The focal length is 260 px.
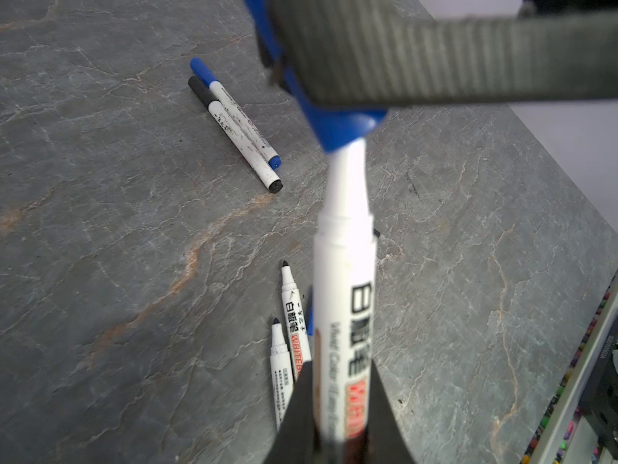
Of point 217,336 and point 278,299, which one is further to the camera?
point 278,299

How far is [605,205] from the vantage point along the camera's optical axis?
0.44 meters

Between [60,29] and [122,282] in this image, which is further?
[60,29]

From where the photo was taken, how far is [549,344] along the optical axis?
26.4cm

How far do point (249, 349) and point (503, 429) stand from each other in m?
0.23

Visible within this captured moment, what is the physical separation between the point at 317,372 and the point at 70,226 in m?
0.22

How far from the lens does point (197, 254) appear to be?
21.1 cm

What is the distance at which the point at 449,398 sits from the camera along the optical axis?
0.701ft

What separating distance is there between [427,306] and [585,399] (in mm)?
192

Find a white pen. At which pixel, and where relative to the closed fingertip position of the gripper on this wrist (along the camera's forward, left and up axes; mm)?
[343,297], offset (-43, 1, 38)

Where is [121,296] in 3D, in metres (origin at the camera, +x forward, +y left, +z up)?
(0.188, 0.124, -0.040)

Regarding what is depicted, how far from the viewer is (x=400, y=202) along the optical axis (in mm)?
288

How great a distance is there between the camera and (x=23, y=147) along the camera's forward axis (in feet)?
0.69

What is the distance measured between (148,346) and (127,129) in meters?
0.17

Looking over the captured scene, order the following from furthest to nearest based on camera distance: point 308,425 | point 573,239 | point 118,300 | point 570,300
point 573,239
point 570,300
point 118,300
point 308,425

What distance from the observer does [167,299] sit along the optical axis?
0.19 meters

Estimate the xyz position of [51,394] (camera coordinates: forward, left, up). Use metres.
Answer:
(0.161, 0.143, -0.085)

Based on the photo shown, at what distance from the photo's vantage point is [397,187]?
296mm
